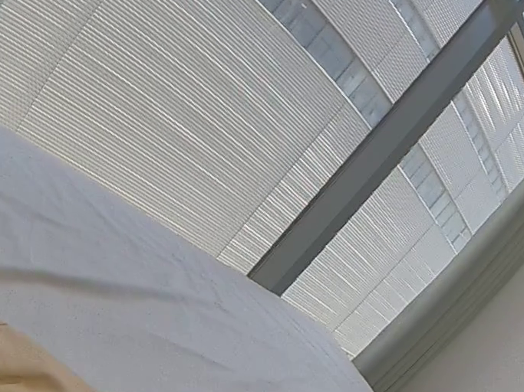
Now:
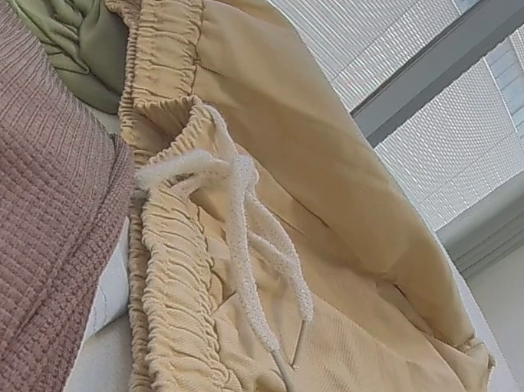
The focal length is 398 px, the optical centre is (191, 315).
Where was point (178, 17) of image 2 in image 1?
out of view
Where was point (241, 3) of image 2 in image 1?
[24, 375]
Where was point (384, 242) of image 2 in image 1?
out of view
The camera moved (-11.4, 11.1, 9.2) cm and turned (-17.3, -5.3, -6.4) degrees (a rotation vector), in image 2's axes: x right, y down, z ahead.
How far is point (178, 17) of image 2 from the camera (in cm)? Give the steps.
Match in image 1: out of view, so can't triangulate
Estimated depth ≈ 15.9 cm
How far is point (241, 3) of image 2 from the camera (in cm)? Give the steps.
Match in image 1: (24, 375)
Lens distortion: too large to triangulate
Estimated depth ≈ 17.2 cm
